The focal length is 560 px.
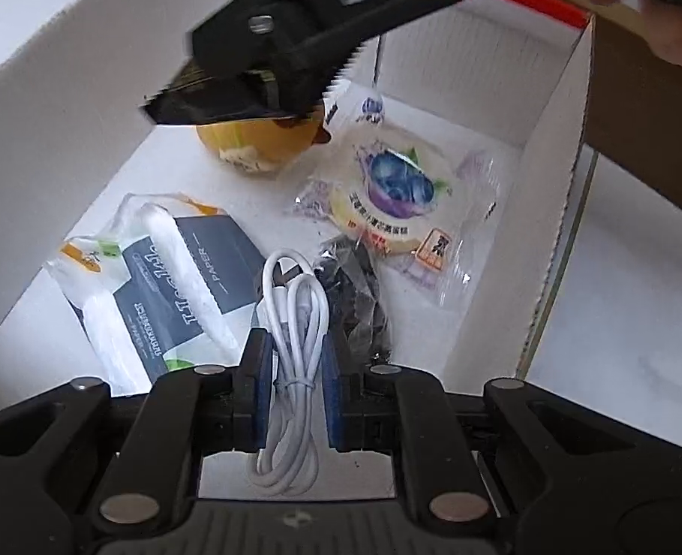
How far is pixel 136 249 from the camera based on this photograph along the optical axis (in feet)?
0.701

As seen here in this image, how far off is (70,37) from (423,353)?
8.45 inches

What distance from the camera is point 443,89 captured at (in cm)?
30.9

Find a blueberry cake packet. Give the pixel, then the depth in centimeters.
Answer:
(399, 197), 25.4 centimeters

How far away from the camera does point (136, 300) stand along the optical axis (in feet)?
0.678

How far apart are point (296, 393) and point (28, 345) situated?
0.179 meters

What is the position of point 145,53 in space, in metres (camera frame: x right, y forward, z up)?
(-0.101, 0.264, 0.115)

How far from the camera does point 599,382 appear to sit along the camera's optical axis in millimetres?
265

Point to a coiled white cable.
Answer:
[294,332]

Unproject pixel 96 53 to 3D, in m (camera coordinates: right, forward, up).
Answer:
(-0.113, 0.229, 0.102)

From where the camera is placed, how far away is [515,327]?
17.1 centimetres

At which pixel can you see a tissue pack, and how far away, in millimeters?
(159, 294), 209 millimeters

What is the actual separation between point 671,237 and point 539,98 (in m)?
0.128

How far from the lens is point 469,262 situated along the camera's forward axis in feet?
0.912

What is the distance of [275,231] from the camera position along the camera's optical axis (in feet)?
0.932

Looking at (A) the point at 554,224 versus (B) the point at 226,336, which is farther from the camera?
(B) the point at 226,336

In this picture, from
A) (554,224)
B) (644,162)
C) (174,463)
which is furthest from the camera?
(644,162)

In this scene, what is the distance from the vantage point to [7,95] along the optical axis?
0.189 m

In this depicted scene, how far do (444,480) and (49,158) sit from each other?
233mm
